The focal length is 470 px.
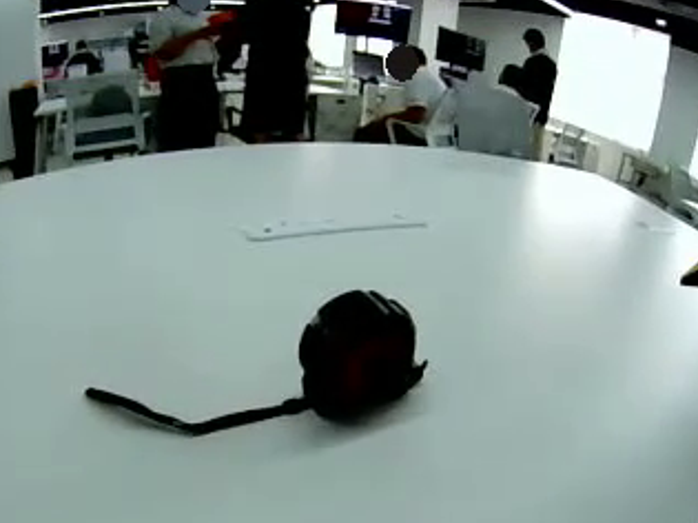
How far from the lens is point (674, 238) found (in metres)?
1.169

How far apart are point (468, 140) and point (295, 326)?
151.7 cm

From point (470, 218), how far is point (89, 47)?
529.8 cm

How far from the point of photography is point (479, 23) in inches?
270.52

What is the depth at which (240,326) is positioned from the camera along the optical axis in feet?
1.397

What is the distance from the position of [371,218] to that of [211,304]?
35.1 cm

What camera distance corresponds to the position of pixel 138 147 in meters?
2.882

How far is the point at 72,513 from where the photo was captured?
0.728 ft

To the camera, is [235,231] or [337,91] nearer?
[235,231]

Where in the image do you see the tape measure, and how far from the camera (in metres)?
[360, 349], 0.318 metres

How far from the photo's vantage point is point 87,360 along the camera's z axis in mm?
354

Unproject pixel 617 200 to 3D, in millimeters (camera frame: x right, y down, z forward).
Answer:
(886, -256, 1396)

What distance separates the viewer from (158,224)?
63.4 centimetres

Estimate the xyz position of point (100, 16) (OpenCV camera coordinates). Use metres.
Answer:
(-3.093, -3.543, 5.123)

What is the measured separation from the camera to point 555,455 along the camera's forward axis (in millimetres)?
326

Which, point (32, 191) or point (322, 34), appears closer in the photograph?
point (32, 191)

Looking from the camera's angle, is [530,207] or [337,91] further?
[337,91]

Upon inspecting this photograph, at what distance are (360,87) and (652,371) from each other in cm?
403.1
